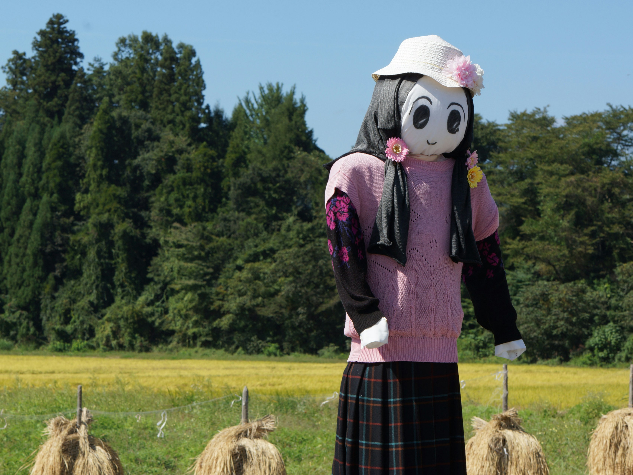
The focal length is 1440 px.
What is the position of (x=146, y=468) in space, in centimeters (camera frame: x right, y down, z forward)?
(-192, 261, 1625)

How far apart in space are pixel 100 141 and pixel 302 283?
1715 cm

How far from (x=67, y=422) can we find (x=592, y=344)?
41031mm

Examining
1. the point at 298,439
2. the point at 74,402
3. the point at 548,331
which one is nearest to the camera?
the point at 298,439

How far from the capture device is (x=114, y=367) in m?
45.1

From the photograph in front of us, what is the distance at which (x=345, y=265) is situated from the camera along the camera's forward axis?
515cm

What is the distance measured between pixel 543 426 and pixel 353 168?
15.8 m

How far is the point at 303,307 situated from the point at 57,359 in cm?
1216

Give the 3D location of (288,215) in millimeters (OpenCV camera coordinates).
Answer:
(-1287, -989, 65136)

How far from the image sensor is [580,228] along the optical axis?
55.9 meters

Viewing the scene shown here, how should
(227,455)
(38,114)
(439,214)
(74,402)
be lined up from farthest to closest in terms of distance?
(38,114) → (74,402) → (227,455) → (439,214)

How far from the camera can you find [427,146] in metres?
5.54

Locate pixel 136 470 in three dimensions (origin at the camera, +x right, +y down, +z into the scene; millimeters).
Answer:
(-2025, 2618, 16140)

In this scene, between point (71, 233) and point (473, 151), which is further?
point (71, 233)

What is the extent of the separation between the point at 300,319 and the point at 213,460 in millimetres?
48008

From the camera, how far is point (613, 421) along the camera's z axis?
1247 cm

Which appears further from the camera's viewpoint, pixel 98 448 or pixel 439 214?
pixel 98 448

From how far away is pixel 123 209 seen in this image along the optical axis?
231 feet

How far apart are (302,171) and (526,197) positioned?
13.6m

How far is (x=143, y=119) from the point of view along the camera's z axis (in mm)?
76881

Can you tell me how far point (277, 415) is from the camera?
23.1 m

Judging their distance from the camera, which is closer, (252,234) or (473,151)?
(473,151)

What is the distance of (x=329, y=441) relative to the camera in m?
19.0
